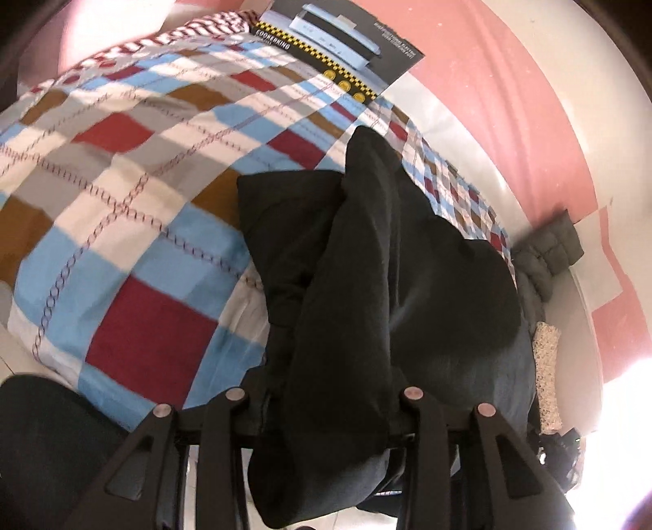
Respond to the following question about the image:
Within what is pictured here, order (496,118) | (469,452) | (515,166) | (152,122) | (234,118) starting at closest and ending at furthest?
(469,452) → (152,122) → (234,118) → (496,118) → (515,166)

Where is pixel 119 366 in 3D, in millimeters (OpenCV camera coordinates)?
(-125, 53, 110)

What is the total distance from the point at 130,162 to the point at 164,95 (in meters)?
0.14

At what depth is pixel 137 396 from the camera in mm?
112

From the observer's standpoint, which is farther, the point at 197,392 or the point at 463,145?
the point at 463,145

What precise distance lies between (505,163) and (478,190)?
0.604 feet

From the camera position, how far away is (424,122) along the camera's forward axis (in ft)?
2.42

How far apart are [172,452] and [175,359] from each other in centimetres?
9.9

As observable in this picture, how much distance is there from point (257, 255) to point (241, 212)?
0.04 m

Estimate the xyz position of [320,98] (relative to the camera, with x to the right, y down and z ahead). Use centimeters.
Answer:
(-0.3, -41.1, 45.8)

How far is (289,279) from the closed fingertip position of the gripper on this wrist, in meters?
0.06

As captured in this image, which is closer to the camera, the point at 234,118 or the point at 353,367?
the point at 353,367

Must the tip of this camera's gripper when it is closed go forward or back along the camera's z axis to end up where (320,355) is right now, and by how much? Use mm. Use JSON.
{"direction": "back", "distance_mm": 46}

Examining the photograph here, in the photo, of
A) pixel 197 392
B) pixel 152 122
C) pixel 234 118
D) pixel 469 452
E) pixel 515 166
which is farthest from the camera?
pixel 515 166

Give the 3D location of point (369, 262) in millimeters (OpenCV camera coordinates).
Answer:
(23, -8, 118)

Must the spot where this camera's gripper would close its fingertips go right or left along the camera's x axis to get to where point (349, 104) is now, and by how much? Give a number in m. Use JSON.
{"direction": "right", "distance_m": 0.071}

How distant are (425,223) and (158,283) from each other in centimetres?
26.1

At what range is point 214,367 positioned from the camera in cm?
14.7

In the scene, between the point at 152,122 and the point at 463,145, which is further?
the point at 463,145

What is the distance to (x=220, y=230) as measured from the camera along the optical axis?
0.619 ft

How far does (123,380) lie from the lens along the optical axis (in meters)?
0.11

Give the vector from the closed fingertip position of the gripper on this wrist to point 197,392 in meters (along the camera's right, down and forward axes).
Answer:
(-0.080, 0.037, 0.004)

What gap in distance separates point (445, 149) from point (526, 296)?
2.436 ft

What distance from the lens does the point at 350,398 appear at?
0.07 meters

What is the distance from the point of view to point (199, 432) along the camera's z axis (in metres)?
0.06

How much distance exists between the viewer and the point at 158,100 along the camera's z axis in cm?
19.2

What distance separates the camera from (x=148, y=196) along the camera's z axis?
0.15m
